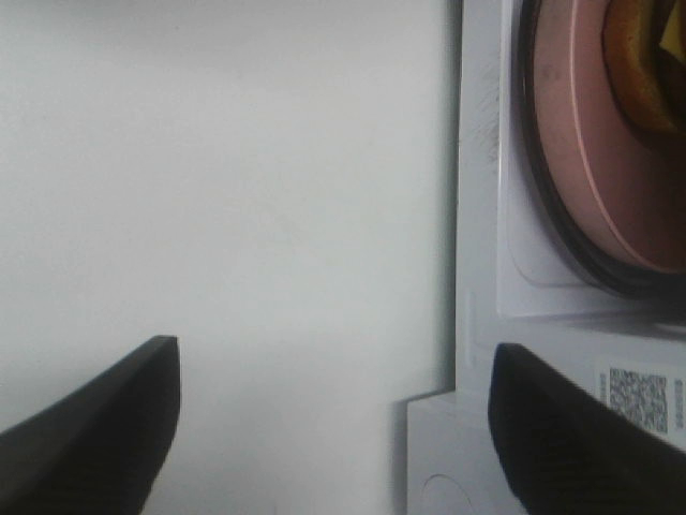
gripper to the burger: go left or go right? right
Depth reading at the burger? 0.299 meters
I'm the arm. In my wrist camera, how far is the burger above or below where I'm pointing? 0.072 meters up
